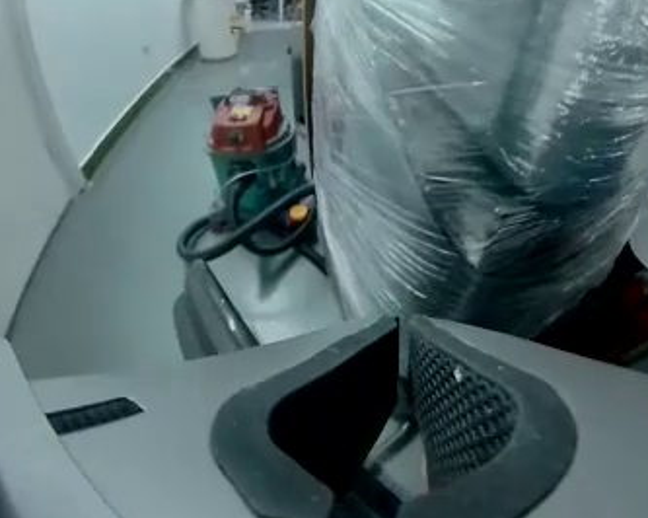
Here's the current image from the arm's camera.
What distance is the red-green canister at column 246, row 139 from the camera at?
About 34.3 in.
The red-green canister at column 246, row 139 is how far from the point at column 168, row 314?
Best guess: 23.3 in.
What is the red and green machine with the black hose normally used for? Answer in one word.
Cleaning
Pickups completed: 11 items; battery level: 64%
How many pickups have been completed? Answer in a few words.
11 items
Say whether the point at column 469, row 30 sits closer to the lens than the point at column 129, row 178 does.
yes
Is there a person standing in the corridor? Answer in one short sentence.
No, there is no person in the corridor.
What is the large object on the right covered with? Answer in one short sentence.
It is covered with clear plastic wrap.
